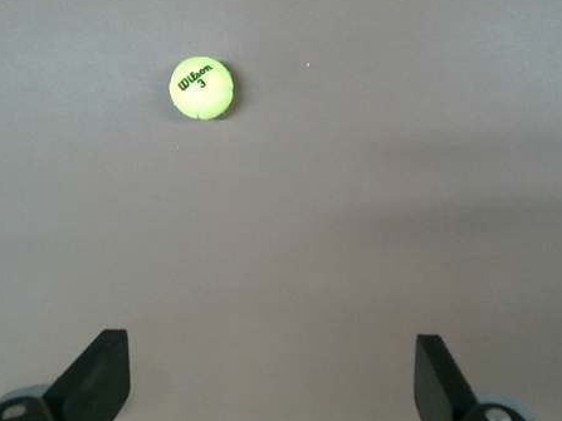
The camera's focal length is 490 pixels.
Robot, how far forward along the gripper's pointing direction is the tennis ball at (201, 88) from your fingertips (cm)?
36.5

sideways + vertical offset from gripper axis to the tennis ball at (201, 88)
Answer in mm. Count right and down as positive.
[-98, -125]

